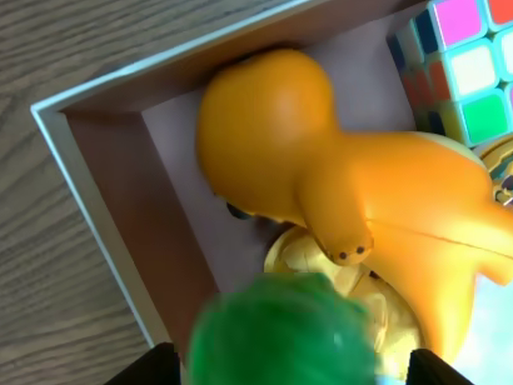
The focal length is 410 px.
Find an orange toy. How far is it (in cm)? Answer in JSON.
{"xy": [387, 191], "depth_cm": 13.3}
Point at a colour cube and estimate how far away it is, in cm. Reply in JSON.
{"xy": [496, 54], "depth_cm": 14.6}
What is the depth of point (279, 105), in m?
0.15
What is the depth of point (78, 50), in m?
0.19
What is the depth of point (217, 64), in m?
0.15
